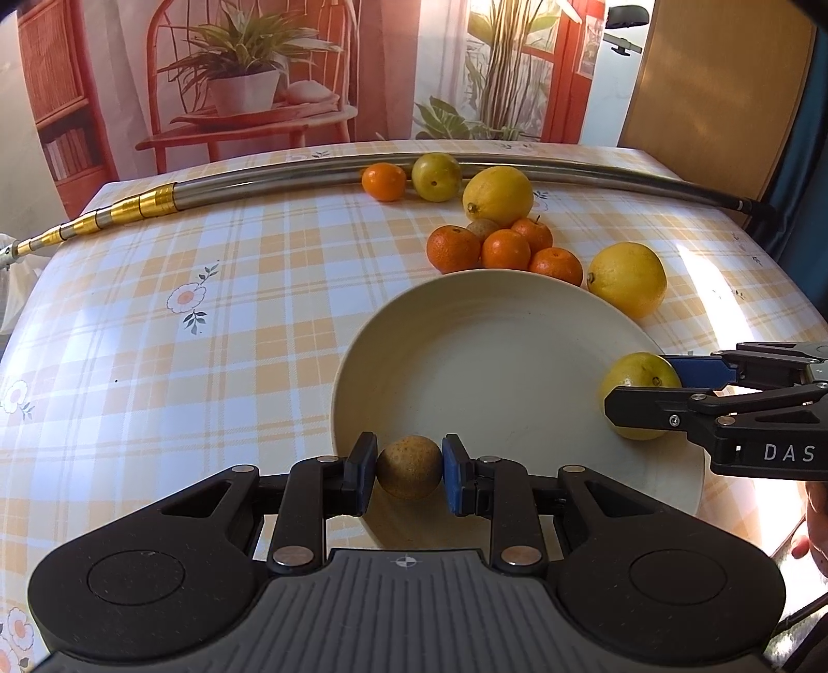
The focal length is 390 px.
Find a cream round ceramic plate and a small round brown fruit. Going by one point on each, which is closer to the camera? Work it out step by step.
Cream round ceramic plate: at (497, 362), depth ≈ 21.7 cm
Small round brown fruit: at (409, 467), depth ≈ 13.1 cm
Compare the depths: 13.1 < 21.7
Closer to the camera: small round brown fruit
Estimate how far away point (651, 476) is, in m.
0.169
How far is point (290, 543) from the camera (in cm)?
6.4
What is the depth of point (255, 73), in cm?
54.5
